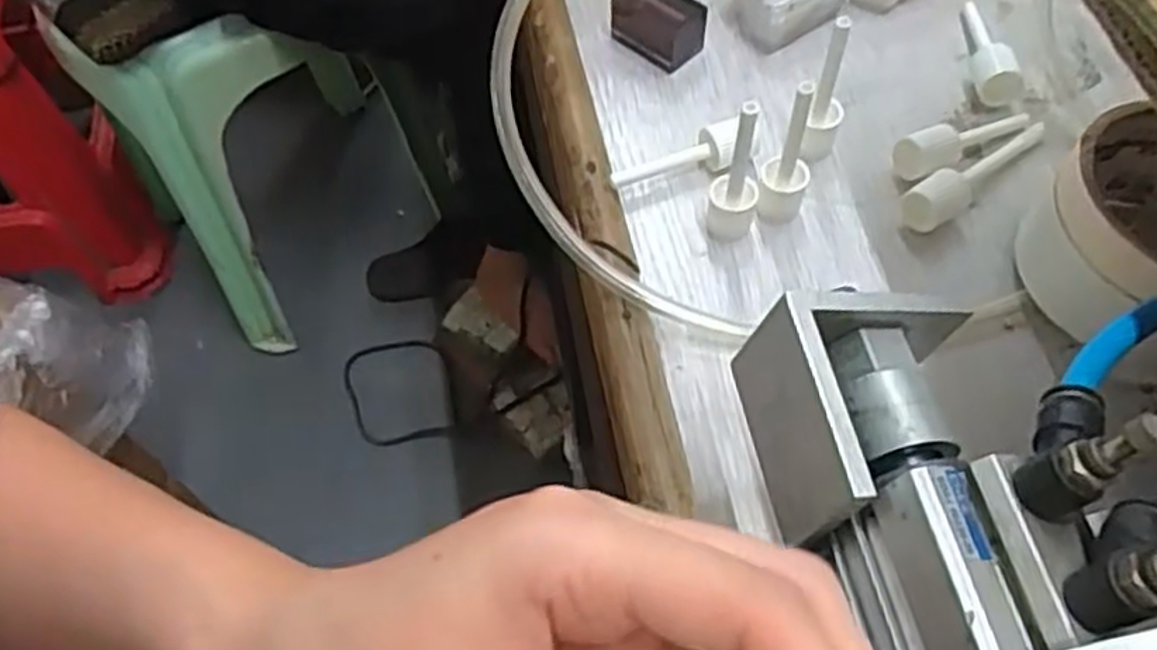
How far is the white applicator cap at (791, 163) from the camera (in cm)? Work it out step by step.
Opposite edges: (811, 86), (764, 223)
Actual span ~ 5.6 cm
Span in the image = sqrt((811 - 764)**2 + (223 - 86)**2) = 145 px
Focal length ~ 910 px
Depth = focal length * actual span / span in the image = 910 * 5.6 / 145 = 35.1 cm
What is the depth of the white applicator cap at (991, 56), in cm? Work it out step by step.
Opposite edges: (976, 4), (992, 113)
Actual span ~ 4.8 cm
Span in the image = sqrt((992 - 976)**2 + (113 - 4)**2) = 110 px
Depth = focal length * actual span / span in the image = 910 * 4.8 / 110 = 39.7 cm
